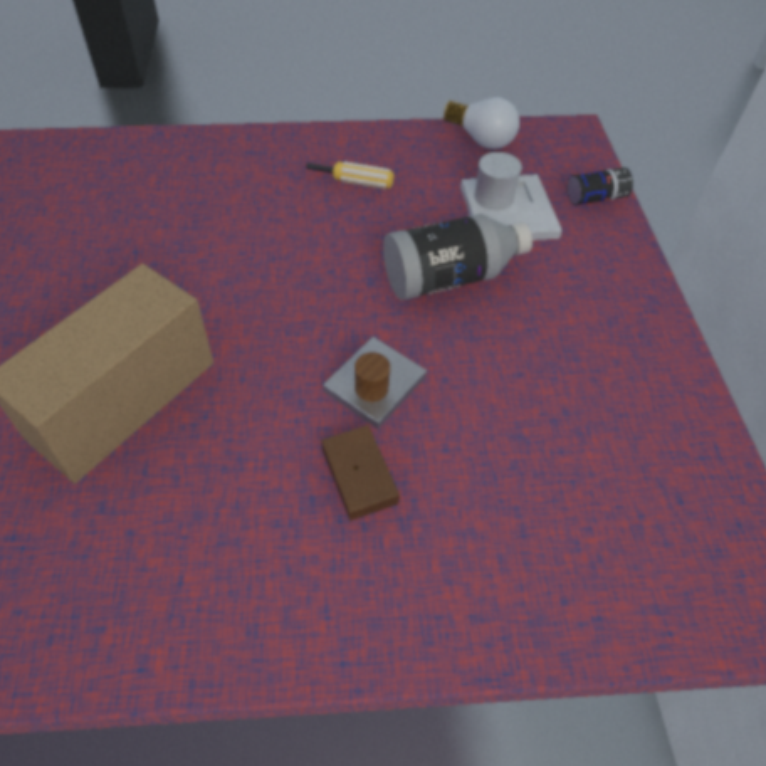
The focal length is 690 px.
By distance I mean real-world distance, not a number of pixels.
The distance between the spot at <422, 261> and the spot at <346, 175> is 19.3 cm.
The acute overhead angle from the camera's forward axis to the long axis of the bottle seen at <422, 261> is 68 deg.
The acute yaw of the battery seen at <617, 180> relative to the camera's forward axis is 72 deg.
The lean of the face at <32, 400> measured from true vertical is 90 deg.
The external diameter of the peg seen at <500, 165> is 4.3 cm.
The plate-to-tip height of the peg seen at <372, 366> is 3.0 cm.
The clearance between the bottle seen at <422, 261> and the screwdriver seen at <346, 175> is 11.1 cm.
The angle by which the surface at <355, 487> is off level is 0 deg.
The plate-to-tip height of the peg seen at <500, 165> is 4.3 cm.
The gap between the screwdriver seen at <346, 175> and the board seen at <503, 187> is 7.6 cm.
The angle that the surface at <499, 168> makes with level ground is 1 deg.
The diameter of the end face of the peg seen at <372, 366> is 3.0 cm.
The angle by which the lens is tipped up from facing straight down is 35 deg.
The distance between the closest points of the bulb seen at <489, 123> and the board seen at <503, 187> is 5.0 cm.
